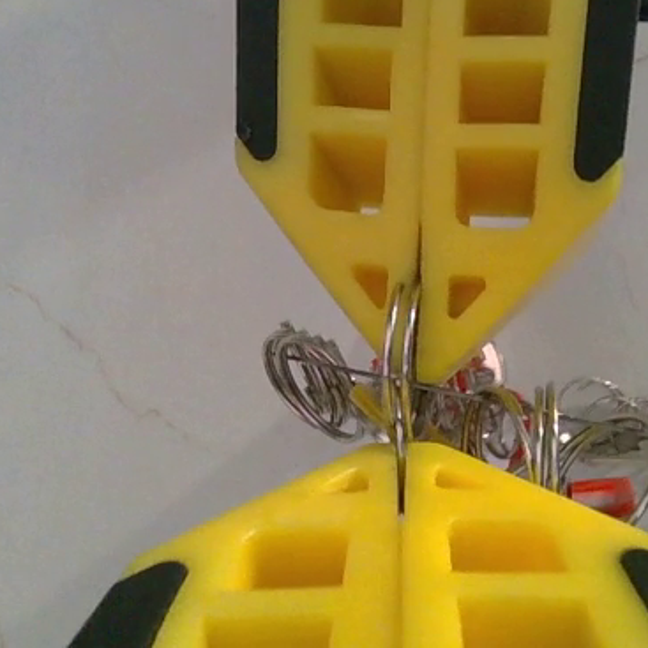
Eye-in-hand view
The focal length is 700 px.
To move the keys at column 585, row 445 farther from the frame's centre, would a right or left pan of the camera help?
left
The keys at column 585, row 445 would end up on which side, left or right, if the picture were turned through 360°?
right
To keep the red tag at column 602, row 491 in the shot while discarding one half, right or left, which half goes?
left
If one arm comes in from the left edge of the photo and another from the right, which arm is nearer to the red tag at column 602, row 491, left or right?
right
